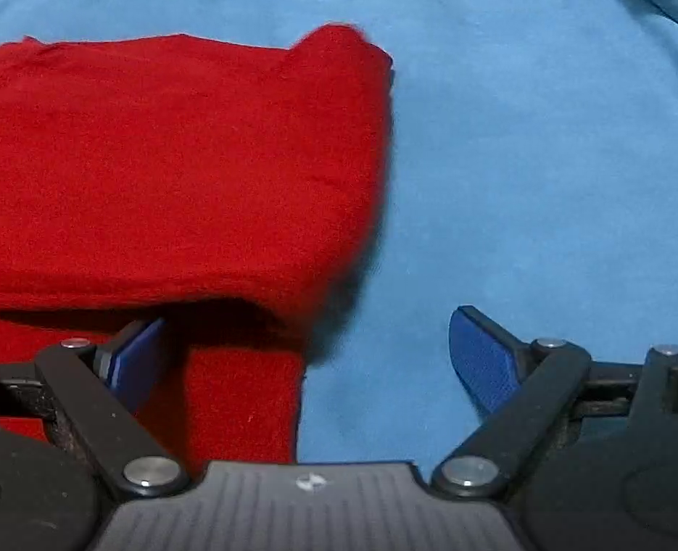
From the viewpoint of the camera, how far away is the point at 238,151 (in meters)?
0.186

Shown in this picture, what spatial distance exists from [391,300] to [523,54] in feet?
0.575

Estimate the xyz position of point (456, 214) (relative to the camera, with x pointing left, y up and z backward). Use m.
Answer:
(-0.042, 0.021, -0.190)

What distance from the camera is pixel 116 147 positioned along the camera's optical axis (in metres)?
0.192

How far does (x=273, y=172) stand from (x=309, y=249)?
4.0 cm

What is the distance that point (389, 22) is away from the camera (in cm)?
30.0

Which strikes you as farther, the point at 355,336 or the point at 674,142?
the point at 674,142

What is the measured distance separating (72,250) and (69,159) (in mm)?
55

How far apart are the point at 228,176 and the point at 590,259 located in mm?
128

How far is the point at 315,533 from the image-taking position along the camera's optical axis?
54 mm

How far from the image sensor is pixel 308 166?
17.8 centimetres

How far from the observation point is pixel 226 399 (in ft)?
0.441

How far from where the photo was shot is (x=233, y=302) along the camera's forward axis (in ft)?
0.495

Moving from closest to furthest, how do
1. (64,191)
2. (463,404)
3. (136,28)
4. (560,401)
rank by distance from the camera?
(560,401), (463,404), (64,191), (136,28)

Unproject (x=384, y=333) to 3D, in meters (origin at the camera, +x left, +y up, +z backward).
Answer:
(-0.014, -0.017, -0.159)

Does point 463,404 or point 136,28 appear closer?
point 463,404

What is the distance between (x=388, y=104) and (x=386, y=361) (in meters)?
0.120

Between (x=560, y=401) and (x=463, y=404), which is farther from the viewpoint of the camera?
(x=463, y=404)

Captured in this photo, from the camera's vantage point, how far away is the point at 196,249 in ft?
0.502

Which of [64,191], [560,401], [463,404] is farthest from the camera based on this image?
[64,191]

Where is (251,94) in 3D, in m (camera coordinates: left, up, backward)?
(0.036, 0.075, -0.212)

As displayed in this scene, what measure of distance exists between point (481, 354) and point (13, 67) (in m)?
0.282

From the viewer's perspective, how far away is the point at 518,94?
0.770 feet
